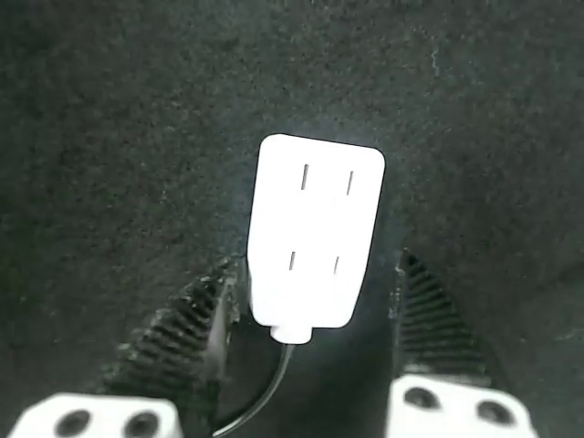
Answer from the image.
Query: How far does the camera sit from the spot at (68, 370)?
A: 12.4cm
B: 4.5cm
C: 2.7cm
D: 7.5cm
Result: A: 12.4cm
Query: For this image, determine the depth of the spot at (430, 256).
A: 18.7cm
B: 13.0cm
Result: B: 13.0cm
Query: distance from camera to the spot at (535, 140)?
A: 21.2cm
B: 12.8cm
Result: B: 12.8cm
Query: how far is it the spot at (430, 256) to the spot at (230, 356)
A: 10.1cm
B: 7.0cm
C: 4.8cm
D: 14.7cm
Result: B: 7.0cm
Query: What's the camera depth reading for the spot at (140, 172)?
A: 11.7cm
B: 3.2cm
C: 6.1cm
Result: A: 11.7cm
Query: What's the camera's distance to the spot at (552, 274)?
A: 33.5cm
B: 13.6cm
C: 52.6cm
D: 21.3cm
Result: B: 13.6cm
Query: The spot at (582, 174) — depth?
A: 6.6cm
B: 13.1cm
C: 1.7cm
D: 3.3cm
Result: B: 13.1cm
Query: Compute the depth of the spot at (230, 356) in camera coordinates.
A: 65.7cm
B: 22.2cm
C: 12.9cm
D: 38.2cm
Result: C: 12.9cm
